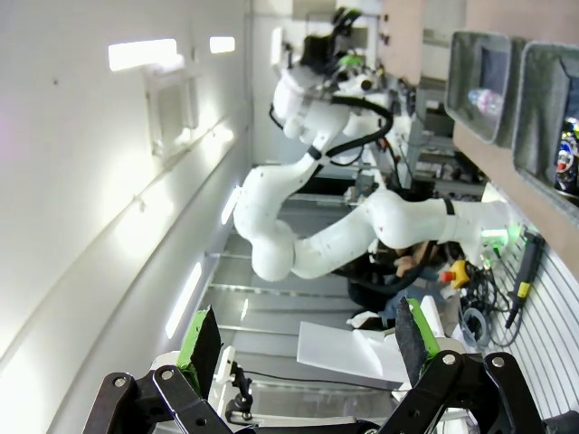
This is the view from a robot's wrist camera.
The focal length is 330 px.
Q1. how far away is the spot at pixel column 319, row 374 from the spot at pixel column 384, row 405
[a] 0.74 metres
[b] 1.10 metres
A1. a

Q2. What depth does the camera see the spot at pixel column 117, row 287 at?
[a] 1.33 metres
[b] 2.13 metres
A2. b

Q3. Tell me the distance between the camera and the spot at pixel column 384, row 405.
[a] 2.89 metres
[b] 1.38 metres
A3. a

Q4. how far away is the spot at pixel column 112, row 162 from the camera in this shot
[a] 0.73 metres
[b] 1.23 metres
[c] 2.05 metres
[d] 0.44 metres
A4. c

